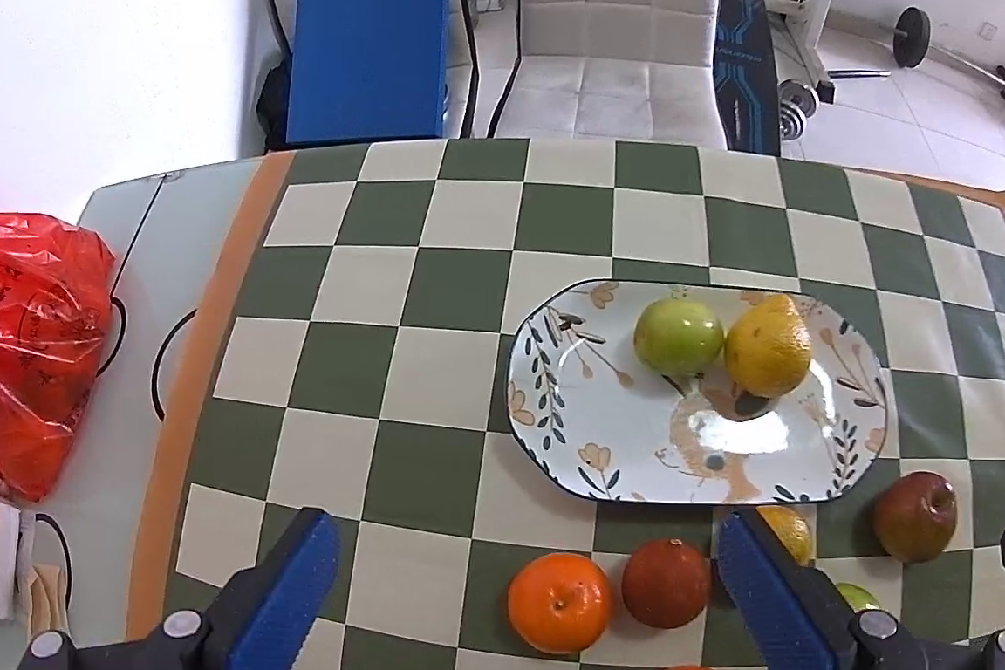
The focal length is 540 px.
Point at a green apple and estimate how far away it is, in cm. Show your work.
Position in the image: (679, 335)
Edges: (639, 318), (719, 355)
Size in pixels = √((719 - 639)² + (355 - 318)²) = 88 px
Real size ≈ 5.7 cm
Depth = focal length × real size / size in pixels = 540 × 5.7 / 88 = 35.0 cm
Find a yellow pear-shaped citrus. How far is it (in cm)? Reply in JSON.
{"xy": [768, 345], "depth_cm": 31.1}
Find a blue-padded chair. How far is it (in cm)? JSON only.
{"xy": [369, 34], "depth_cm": 77.5}
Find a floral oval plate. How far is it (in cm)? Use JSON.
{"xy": [557, 400], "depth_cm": 36.2}
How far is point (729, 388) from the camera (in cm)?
35.9
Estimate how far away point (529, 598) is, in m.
0.283
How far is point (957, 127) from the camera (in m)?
1.445
